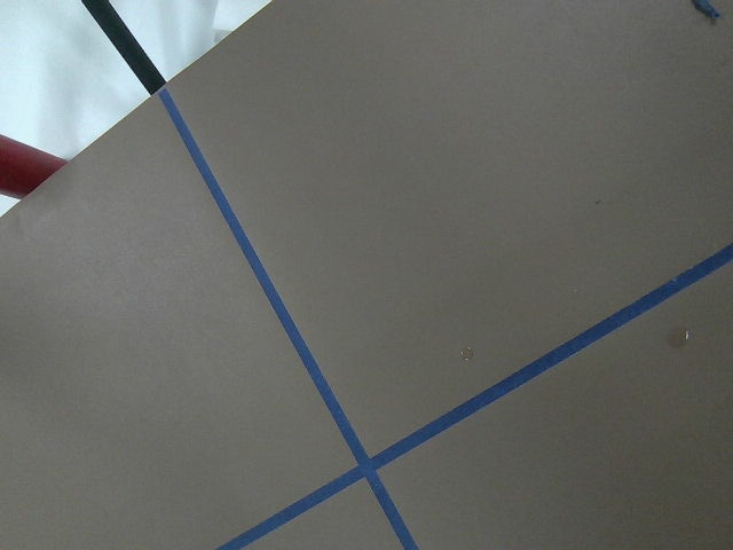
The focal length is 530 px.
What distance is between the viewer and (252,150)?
1.572 feet

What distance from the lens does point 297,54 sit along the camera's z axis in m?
0.478

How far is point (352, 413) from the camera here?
1.409ft

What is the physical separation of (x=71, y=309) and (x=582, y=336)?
0.459 meters

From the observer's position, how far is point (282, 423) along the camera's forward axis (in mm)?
444

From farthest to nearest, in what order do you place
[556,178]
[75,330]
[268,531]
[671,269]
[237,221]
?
[75,330], [237,221], [268,531], [556,178], [671,269]

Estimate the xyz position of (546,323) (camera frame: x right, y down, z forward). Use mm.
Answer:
(134, 34, 398)

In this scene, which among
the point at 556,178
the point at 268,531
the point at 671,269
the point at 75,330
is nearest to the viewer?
the point at 671,269

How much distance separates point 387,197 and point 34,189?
0.370m

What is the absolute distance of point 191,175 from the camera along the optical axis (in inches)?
19.41

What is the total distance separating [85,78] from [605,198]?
0.617 meters

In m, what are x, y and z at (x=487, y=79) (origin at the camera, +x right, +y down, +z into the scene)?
(0.097, -0.160, 0.430)

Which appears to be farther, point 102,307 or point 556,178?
point 102,307

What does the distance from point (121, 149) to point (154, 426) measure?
26.5 cm

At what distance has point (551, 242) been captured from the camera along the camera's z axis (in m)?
0.404

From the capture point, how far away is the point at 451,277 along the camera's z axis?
1.379 feet

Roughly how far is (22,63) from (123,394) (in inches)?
19.31

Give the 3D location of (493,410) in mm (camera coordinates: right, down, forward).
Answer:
(95, 100, 402)

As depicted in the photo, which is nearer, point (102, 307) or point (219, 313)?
point (219, 313)

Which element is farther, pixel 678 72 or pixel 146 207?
pixel 146 207

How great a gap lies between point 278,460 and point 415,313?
0.166 metres

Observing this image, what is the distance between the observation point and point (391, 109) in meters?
0.449

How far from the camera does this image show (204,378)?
1.532 feet
